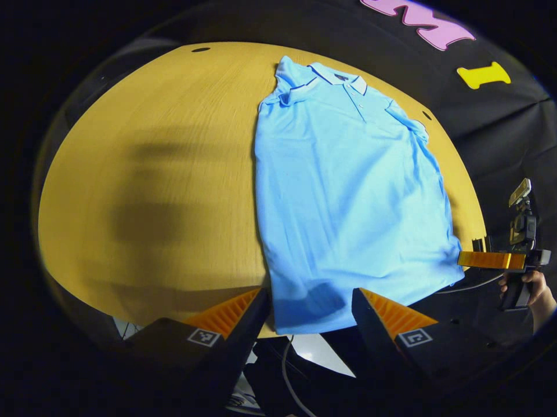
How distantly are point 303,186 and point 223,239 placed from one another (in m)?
0.097

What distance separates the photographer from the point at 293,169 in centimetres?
19.0

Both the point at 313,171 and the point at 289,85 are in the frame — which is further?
the point at 289,85

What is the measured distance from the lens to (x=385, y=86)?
0.426 m

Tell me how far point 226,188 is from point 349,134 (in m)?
0.197

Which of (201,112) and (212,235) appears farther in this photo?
(201,112)

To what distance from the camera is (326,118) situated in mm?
239

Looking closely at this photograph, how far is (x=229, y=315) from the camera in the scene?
3.75 inches

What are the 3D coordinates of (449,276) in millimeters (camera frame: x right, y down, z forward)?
(285, 135, 194)

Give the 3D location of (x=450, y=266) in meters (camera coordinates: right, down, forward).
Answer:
(0.297, 0.118, 0.205)

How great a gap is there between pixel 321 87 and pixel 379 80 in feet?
1.280

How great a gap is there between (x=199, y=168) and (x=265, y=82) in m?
0.217

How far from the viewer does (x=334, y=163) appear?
208 millimetres

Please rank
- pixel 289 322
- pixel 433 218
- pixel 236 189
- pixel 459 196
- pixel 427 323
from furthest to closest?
1. pixel 459 196
2. pixel 433 218
3. pixel 236 189
4. pixel 289 322
5. pixel 427 323

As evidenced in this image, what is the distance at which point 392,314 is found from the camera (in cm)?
7.9

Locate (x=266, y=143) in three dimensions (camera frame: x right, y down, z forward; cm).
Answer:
(-1.6, -7.9, 19.1)

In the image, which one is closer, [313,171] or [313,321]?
[313,321]

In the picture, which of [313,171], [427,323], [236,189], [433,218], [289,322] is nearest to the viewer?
[427,323]

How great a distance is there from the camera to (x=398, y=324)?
0.067 metres

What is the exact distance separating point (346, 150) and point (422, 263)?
0.212 m

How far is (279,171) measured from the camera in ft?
0.604

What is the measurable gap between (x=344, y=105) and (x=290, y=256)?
1.013ft

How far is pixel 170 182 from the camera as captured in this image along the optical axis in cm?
15.4
